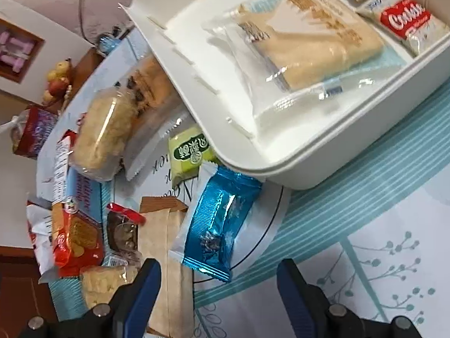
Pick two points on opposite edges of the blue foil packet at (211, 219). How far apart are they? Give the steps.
Actual size ≈ 3.5 cm
Edges: (193, 213), (239, 229)
Apparent size = √((239 - 193)² + (229 - 213)²) = 49 px
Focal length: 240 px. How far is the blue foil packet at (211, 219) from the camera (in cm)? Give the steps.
Distance = focal length · actual size / apparent size = 240 · 3.5 / 49 = 17.1 cm
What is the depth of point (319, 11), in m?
0.13
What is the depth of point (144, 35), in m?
0.13
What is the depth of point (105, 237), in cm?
25.2
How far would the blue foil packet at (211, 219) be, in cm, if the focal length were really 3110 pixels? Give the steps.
Distance = focal length · actual size / apparent size = 3110 · 3.5 / 49 = 222.1 cm
